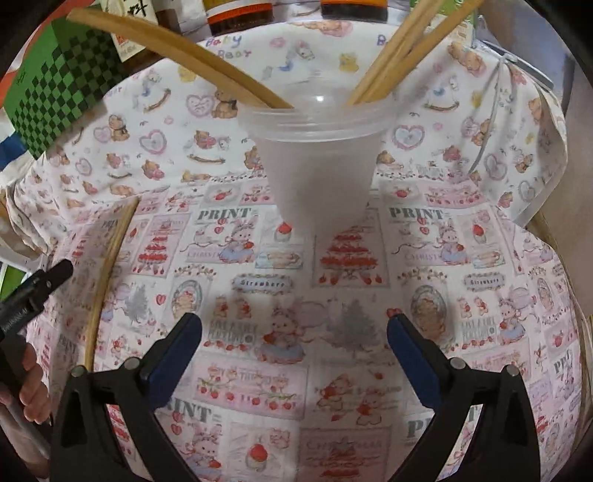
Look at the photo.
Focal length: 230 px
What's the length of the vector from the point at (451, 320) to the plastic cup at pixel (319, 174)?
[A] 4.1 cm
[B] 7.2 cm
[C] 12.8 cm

[C] 12.8 cm

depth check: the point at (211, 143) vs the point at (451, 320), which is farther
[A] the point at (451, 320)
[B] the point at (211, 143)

[B] the point at (211, 143)

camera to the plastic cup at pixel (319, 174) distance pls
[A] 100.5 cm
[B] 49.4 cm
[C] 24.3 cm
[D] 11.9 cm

[D] 11.9 cm

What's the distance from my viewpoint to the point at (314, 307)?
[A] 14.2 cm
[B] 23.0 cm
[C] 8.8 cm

[A] 14.2 cm

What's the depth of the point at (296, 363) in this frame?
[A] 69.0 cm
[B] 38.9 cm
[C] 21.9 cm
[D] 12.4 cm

[D] 12.4 cm

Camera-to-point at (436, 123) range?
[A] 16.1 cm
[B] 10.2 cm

[A] 16.1 cm

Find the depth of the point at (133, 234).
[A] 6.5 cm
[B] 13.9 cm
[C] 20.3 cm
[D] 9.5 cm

[C] 20.3 cm

